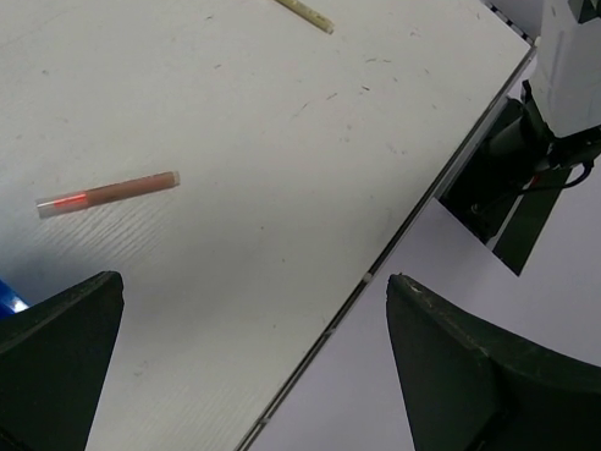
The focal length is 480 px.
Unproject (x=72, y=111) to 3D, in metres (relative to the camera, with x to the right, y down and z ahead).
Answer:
(-0.202, -0.101, 0.412)

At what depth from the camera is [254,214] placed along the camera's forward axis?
1.446ft

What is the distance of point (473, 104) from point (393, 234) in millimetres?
223

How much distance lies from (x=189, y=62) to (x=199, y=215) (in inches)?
6.45

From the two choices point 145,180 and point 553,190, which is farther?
point 553,190

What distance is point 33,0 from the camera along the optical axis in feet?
1.43

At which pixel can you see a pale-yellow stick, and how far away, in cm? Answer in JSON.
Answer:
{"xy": [287, 0], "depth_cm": 54.5}

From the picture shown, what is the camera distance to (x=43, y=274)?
14.10 inches

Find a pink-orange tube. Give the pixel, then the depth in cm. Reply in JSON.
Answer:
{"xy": [109, 192], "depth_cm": 39.8}

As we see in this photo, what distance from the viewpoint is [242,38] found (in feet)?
1.67

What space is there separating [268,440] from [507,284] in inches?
11.87

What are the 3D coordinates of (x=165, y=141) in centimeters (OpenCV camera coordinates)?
(-12.4, -7.8, 43.5)

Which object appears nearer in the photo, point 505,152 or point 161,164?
point 161,164

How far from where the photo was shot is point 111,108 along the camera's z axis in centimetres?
42.7

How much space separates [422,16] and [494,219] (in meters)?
0.28

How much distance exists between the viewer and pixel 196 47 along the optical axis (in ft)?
1.59

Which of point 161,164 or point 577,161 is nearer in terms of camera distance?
point 161,164

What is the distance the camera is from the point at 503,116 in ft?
1.96

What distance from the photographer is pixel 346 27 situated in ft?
1.86
